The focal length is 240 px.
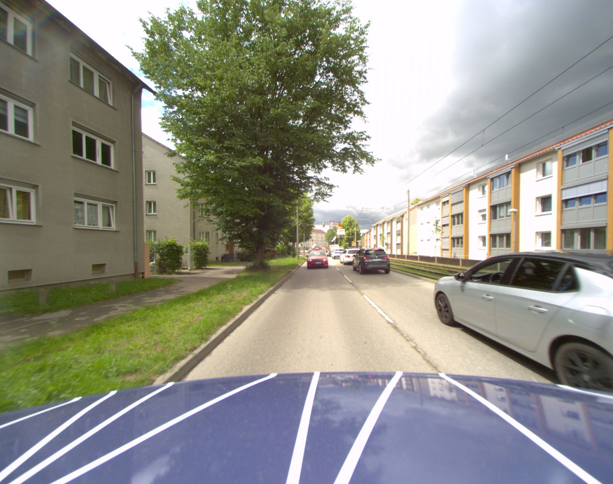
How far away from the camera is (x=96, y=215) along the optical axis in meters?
10.2

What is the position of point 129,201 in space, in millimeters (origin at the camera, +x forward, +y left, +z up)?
(11508, 8007, 1786)

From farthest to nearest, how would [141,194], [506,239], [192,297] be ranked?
[506,239], [141,194], [192,297]

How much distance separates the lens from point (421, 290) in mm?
9236

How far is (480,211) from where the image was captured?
2436cm

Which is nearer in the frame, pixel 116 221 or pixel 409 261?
pixel 116 221

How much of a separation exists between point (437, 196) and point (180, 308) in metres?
37.1

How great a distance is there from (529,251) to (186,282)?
960 inches

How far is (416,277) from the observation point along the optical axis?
13.5 meters

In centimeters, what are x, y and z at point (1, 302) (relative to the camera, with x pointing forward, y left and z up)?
(670, 796, -161)

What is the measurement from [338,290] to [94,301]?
7.96 m

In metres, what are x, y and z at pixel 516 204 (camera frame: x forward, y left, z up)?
(19.33, -17.24, 3.05)

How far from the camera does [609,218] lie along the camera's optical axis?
12.7m

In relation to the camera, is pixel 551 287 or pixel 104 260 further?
pixel 104 260

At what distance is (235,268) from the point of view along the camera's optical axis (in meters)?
19.8

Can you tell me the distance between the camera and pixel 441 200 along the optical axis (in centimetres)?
3253

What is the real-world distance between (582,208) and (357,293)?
1636cm

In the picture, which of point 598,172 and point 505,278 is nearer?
point 505,278

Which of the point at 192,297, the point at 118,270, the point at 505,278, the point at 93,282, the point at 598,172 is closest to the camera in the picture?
the point at 505,278

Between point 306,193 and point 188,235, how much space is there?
12.4m

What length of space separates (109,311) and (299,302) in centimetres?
508

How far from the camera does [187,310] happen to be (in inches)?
251

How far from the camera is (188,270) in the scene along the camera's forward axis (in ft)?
56.9
